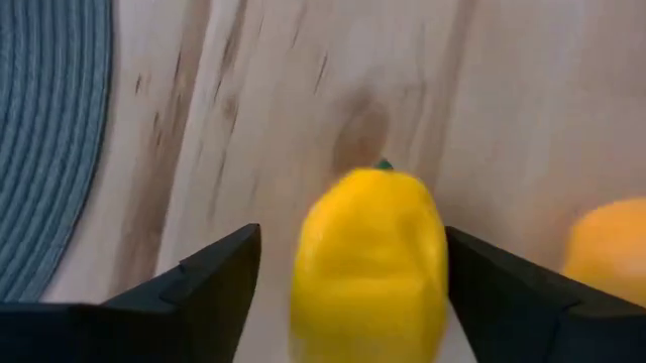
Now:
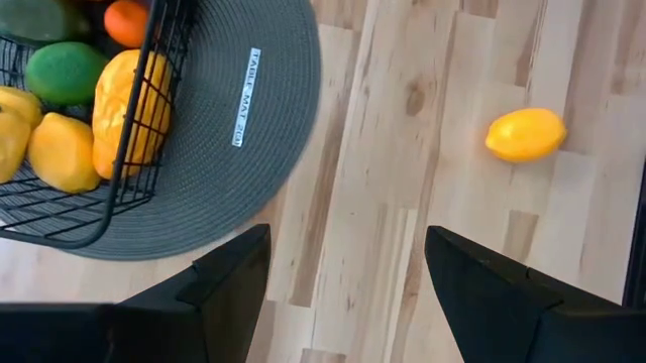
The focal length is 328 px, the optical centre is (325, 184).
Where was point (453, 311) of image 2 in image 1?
on the gripper
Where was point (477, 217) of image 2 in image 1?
out of view
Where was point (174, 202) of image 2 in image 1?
out of view
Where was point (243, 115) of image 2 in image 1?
out of view
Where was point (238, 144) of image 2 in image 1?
out of view
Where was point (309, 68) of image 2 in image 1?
[83, 45]
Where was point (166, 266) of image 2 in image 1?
out of view
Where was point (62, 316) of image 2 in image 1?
on the gripper
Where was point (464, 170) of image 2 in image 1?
hidden
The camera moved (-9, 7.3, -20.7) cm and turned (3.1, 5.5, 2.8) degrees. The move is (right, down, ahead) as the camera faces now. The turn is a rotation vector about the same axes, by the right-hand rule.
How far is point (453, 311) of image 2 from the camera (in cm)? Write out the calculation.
Same point in image 1: it moves with the camera, so can't triangulate
Estimated depth ≈ 8.9 cm
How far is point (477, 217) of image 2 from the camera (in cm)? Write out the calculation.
Same point in image 1: out of view, so can't triangulate
Estimated depth ≈ 33.0 cm
